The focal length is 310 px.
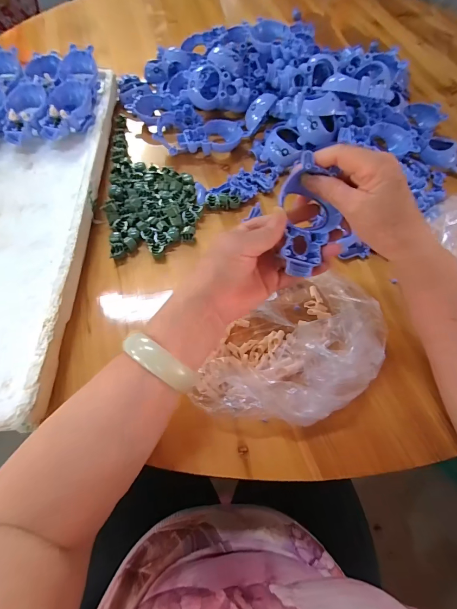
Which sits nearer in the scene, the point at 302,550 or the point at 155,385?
the point at 155,385

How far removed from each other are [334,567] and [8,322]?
437 mm

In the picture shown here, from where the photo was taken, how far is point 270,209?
427 mm

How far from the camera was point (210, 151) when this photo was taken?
46.8 centimetres

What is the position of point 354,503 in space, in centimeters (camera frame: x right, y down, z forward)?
(18.8, 29.8, 46.8)

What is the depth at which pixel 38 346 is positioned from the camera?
0.955 feet

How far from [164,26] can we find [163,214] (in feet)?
1.849

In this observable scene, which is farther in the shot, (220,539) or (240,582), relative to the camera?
(220,539)

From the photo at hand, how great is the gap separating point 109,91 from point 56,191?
0.221 meters

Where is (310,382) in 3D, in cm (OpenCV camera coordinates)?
(7.9, 7.6, 30.2)

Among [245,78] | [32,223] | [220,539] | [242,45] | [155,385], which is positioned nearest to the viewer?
[155,385]

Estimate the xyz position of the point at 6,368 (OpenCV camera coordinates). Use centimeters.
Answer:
(-21.0, 6.0, 29.6)

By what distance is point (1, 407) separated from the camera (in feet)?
0.885

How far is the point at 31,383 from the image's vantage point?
0.896ft

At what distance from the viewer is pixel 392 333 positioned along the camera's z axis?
0.343 m

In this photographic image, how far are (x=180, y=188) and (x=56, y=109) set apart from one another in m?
0.220

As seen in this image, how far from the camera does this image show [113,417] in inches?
8.93

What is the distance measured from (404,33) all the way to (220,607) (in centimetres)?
95.9

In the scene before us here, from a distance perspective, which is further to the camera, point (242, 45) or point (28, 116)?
point (242, 45)

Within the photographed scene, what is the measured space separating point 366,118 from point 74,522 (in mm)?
574

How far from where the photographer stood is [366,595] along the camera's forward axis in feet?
0.721

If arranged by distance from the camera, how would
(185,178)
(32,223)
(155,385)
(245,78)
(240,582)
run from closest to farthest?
1. (155,385)
2. (240,582)
3. (32,223)
4. (185,178)
5. (245,78)

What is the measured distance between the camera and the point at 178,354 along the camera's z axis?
0.248m
